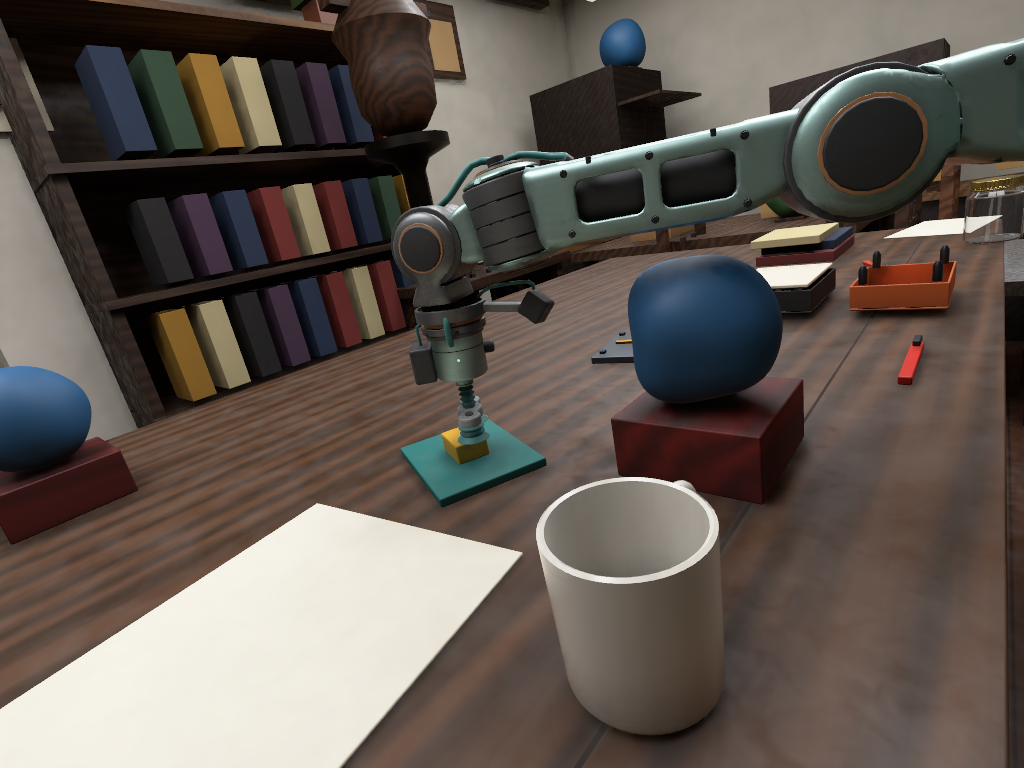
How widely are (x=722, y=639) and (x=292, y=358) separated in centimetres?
234.5

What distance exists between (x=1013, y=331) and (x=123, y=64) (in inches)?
152.91

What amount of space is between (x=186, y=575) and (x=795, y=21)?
454.9 centimetres

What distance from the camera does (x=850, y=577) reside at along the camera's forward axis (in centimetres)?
32.8

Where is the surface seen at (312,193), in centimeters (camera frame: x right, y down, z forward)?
(-89.3, -85.2, 234.4)

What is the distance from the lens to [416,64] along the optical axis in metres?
2.032

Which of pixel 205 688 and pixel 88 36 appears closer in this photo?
pixel 205 688

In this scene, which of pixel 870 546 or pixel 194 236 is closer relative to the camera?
pixel 870 546

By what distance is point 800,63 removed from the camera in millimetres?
3562

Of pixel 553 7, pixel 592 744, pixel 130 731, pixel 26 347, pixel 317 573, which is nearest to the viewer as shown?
pixel 592 744

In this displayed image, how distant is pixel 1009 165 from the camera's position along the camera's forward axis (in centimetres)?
244.3

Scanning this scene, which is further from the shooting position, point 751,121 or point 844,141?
point 751,121

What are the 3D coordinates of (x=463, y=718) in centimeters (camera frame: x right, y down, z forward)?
(-2.6, 18.2, 28.5)

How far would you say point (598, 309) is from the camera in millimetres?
1244

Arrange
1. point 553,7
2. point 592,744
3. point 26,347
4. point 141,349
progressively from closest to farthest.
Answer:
point 592,744 < point 26,347 < point 141,349 < point 553,7

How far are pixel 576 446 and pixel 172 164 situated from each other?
2.087m

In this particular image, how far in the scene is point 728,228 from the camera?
253.1cm

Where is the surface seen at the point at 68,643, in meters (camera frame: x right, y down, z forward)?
(-0.348, 0.204, 0.411)

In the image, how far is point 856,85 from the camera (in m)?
0.329

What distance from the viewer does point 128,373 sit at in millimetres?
1999

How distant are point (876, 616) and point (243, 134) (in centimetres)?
261.9

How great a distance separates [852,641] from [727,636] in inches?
2.50

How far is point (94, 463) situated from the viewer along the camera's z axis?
2.143 ft
